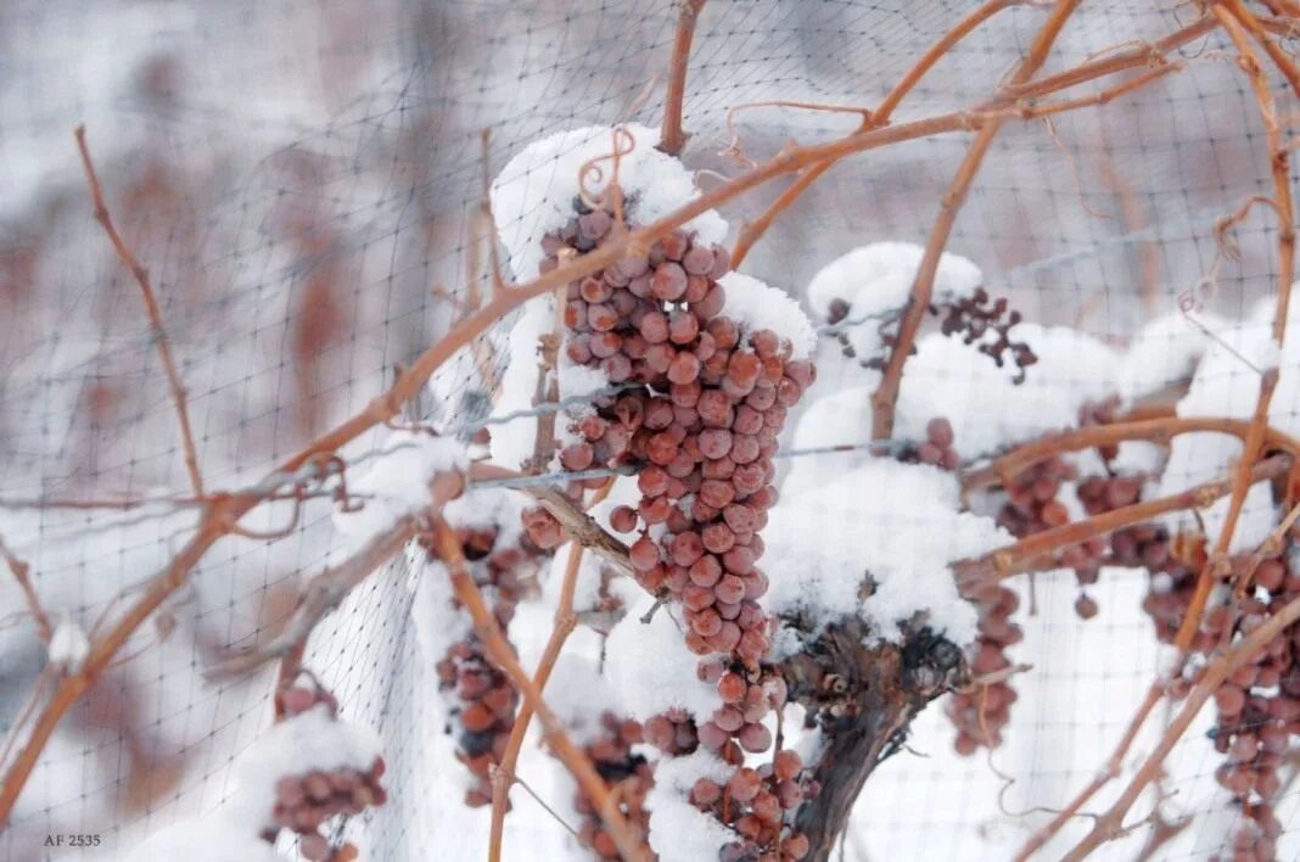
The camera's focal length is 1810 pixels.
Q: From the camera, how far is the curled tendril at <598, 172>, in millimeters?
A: 759 mm
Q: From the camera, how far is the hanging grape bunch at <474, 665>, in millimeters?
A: 952 mm
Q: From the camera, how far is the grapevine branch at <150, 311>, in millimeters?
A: 755 mm
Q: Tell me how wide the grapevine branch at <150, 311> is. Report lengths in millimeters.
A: 5 mm
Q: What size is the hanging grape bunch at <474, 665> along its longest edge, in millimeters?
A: 146 mm
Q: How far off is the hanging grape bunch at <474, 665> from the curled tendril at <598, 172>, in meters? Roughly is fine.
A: 0.31 m
